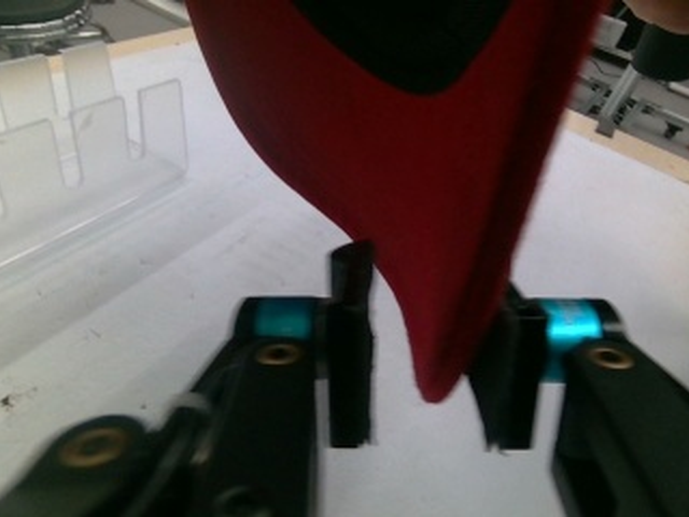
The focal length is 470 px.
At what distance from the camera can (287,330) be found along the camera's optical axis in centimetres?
8.2

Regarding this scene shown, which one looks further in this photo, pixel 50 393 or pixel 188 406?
pixel 50 393

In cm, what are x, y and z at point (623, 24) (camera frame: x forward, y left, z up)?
(285.9, -178.2, 149.3)

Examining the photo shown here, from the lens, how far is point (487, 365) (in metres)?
0.087

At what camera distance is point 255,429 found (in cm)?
5.8

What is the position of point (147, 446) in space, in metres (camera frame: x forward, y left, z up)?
(0.057, 0.024, -0.023)

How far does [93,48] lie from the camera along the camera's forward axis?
287mm

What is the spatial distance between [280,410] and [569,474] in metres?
0.048

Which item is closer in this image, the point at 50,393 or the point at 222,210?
the point at 50,393

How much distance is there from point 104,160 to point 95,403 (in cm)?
13.0

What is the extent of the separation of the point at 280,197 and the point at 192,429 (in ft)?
0.869

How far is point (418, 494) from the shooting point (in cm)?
18.9

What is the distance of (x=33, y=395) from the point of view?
19.5cm

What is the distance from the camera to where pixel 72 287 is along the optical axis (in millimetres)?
237

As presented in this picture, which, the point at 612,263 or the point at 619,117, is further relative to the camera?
the point at 619,117

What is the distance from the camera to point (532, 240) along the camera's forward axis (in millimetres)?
342

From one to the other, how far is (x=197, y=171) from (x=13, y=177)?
4.65 inches

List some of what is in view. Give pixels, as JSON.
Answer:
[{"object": "clear plastic rack", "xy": [44, 184]}]
